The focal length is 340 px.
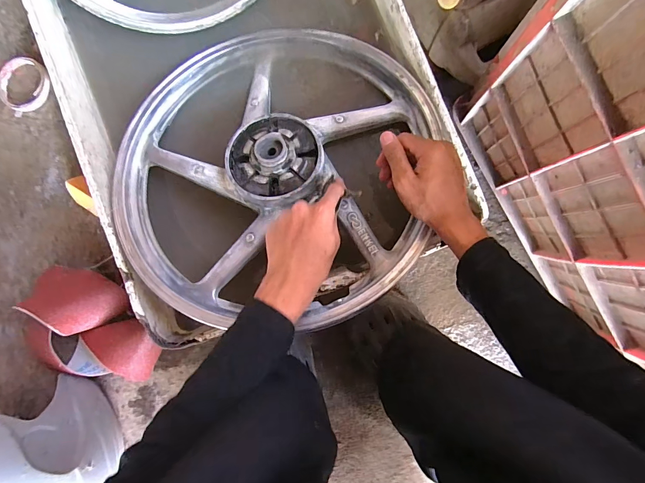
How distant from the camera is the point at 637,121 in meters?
0.274

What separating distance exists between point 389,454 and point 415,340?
21.6 cm

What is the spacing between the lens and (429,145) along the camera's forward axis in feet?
1.214

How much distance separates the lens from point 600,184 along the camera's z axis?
330 millimetres

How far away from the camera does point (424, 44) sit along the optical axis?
21.60 inches

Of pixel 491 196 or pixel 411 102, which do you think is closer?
pixel 411 102

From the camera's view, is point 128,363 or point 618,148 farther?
point 128,363

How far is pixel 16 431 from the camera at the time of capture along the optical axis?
1.318 feet

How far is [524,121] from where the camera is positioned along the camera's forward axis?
0.401 meters

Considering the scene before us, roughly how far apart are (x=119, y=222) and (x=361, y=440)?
1.605 feet

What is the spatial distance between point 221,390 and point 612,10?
437mm

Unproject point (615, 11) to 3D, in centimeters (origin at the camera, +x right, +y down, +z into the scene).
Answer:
(21.8, -17.2, 25.4)

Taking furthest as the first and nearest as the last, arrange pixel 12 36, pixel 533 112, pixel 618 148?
pixel 12 36 → pixel 533 112 → pixel 618 148

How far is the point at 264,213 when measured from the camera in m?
0.440

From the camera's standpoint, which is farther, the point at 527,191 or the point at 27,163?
the point at 27,163

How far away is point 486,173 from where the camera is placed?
53.6 centimetres

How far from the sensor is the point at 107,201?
459 mm

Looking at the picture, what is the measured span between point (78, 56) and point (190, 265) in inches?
14.58

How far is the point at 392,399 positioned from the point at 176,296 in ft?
1.055

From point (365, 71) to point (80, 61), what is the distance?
17.62 inches

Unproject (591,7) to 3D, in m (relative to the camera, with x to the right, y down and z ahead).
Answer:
(0.213, -0.185, 0.269)

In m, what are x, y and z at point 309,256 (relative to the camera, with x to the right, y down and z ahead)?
(-0.014, 0.016, 0.361)

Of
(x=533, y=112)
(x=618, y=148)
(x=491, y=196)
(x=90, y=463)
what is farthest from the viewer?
(x=491, y=196)
